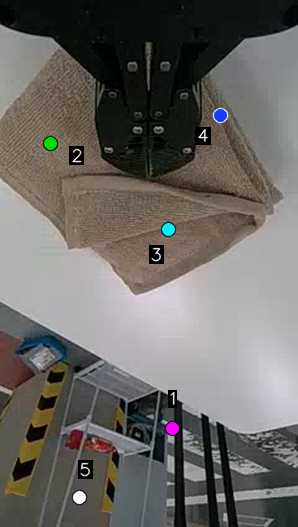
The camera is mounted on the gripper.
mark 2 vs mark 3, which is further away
Mark 3
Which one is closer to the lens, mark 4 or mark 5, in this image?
Mark 4
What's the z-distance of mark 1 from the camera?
101.9 in
